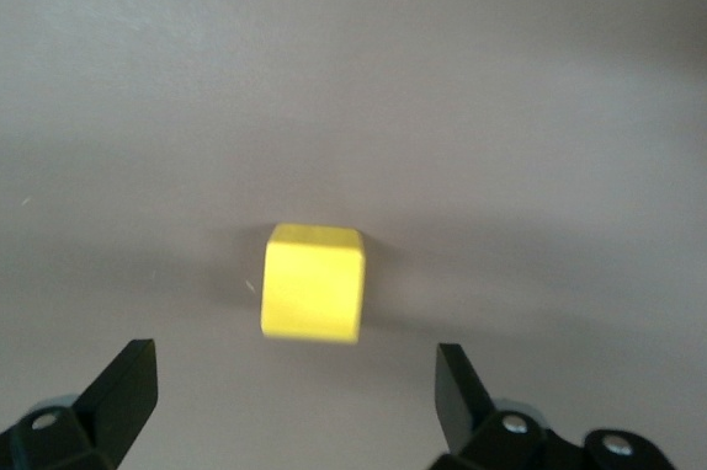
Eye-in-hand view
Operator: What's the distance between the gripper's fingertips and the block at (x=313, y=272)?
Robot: approx. 0.079 m
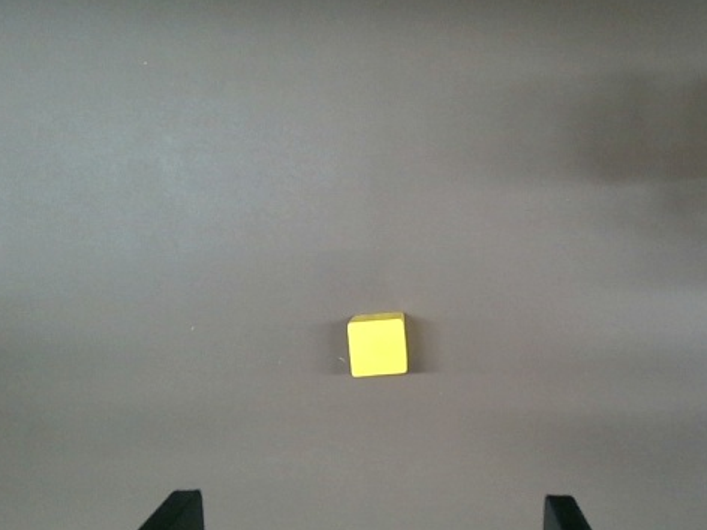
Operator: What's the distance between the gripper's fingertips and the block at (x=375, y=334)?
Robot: approx. 0.350 m
